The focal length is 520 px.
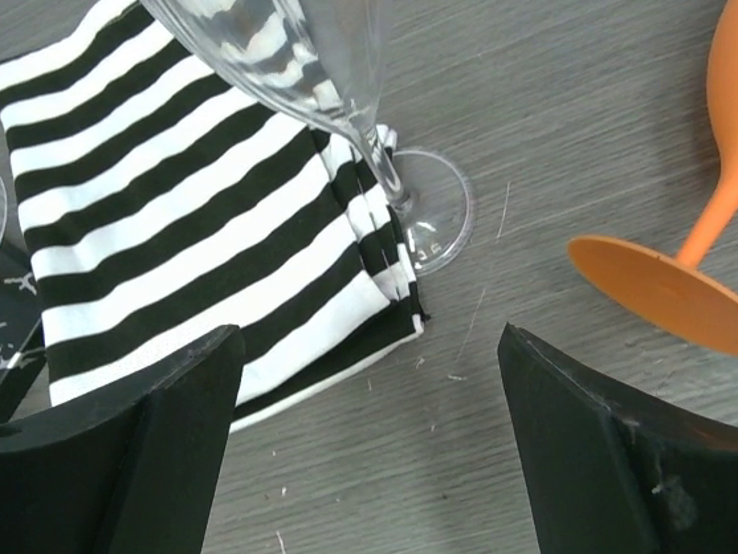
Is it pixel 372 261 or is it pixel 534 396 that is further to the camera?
pixel 372 261

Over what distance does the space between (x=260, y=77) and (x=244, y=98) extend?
17.9 centimetres

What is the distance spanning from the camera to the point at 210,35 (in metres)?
0.110

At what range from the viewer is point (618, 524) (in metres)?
0.078

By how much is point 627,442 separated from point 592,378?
2.8 centimetres

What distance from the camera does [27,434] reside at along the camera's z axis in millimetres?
74

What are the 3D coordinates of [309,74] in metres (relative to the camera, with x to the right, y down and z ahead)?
(-0.015, -0.051, 0.130)

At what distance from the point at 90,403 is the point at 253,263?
17.7cm

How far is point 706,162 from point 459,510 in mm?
186

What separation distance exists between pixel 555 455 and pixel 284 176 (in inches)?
8.01

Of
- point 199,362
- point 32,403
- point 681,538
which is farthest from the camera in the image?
point 32,403

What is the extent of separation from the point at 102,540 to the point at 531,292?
0.636 feet

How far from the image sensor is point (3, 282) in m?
0.294

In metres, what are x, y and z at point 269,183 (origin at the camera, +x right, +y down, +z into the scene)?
(-0.052, -0.049, 0.272)

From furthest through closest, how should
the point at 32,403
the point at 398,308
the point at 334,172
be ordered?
the point at 32,403 > the point at 334,172 > the point at 398,308

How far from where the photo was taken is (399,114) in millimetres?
273

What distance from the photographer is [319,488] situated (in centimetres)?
23.5

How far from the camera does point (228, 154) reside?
28.5 cm

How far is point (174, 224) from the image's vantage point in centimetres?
28.5

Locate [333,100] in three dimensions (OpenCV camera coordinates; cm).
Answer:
(-1.0, -4.9, 14.4)

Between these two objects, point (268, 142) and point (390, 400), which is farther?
point (268, 142)

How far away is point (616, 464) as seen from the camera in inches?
3.09

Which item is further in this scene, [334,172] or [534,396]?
[334,172]
